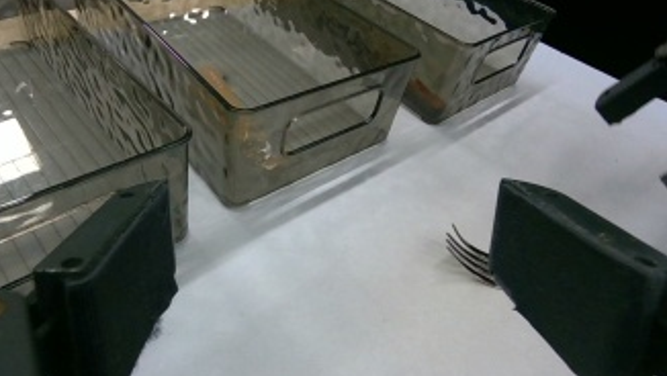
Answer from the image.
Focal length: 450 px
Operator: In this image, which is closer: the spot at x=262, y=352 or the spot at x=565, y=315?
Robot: The spot at x=565, y=315.
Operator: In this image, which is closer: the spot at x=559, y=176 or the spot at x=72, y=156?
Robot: The spot at x=72, y=156.
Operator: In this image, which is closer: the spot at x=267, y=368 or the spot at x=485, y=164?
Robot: The spot at x=267, y=368.
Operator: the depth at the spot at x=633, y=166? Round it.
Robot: 40 cm.
